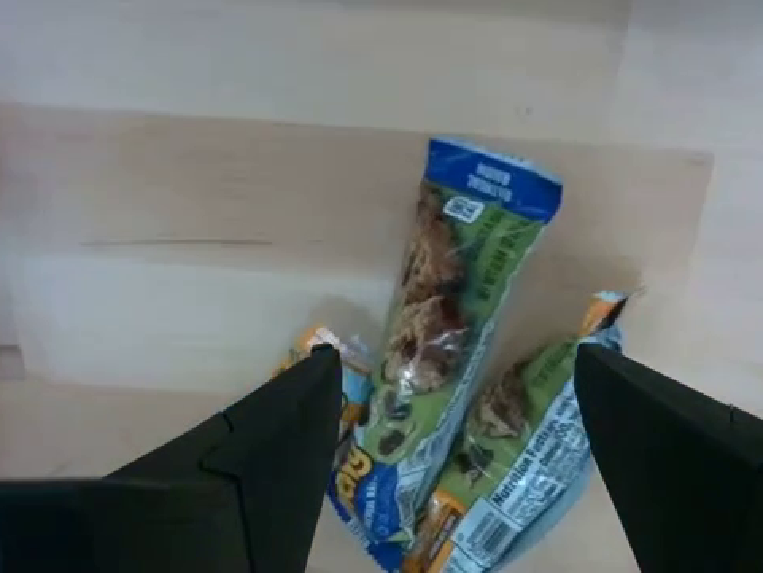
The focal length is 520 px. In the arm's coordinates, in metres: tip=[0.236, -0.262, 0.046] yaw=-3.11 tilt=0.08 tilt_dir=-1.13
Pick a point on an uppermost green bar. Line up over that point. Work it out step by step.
Uppermost green bar: at (455, 319)
Where the gripper would land: (464, 322)
Gap right in the picture ≈ -0.002 m
Gap up in the picture ≈ 0.001 m
Picture right, in the arm's axes = (cos(yaw), sin(yaw)) = (cos(-3.11), sin(-3.11)) = (-1.000, -0.032)
Picture up, in the arm's axes = (-sin(yaw), cos(yaw)) = (0.032, -1.000)
Move = gap right * picture right + gap up * picture up = -0.002 * (-1.000, -0.032) + 0.001 * (0.032, -1.000) = (0.002, -0.001) m
Goal = tip + move = (0.236, -0.262) + (0.002, -0.001) = (0.238, -0.263) m
Length of the move = sqrt(0.002^2 + (-0.001)^2) = 0.002 m
Lined up before moving (within 0.02 m)? 0.002 < 0.02, so yes
